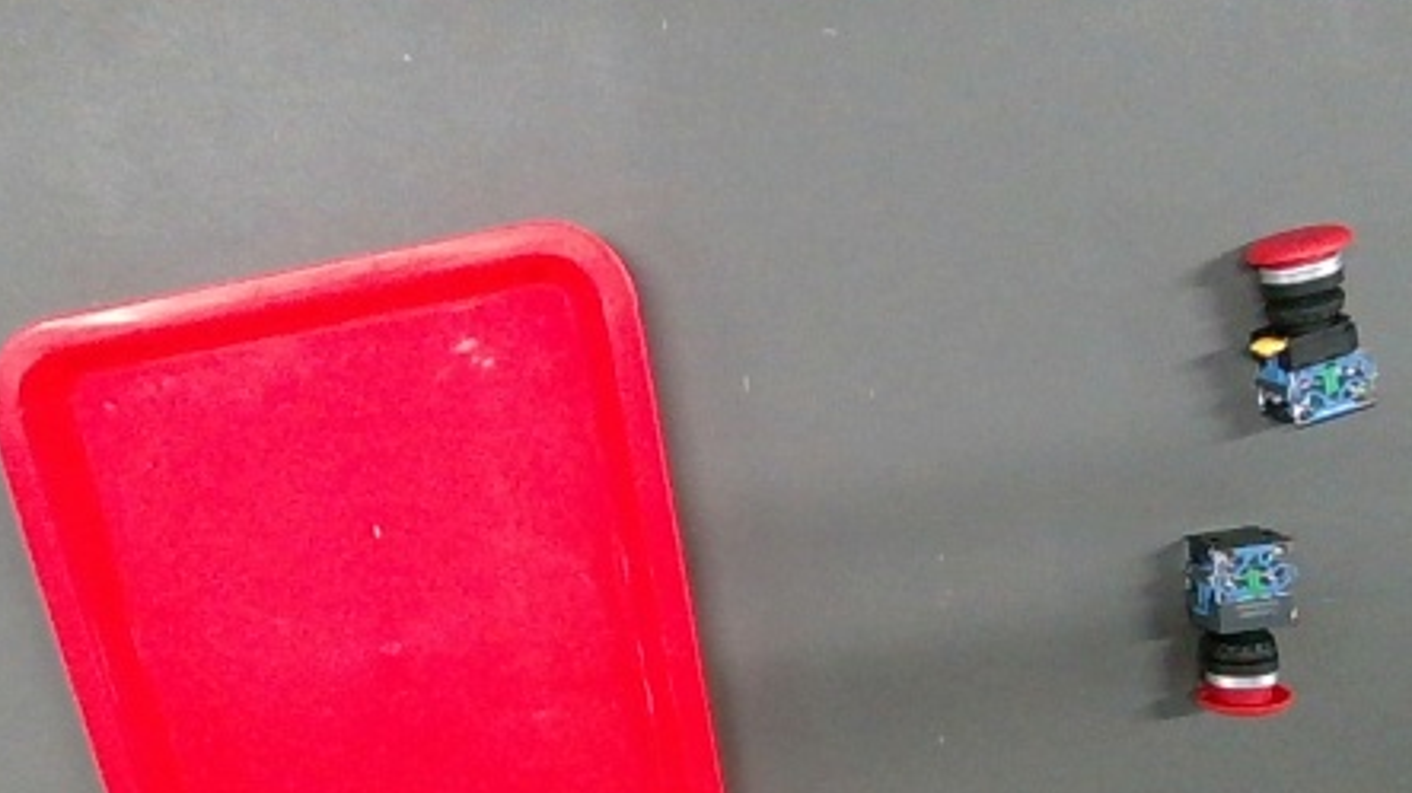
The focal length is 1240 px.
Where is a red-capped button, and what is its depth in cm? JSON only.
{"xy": [1311, 243], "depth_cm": 48.7}
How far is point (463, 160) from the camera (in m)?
0.501
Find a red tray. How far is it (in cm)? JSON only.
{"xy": [349, 514], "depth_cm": 53.5}
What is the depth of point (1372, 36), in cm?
49.3
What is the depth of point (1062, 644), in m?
0.559
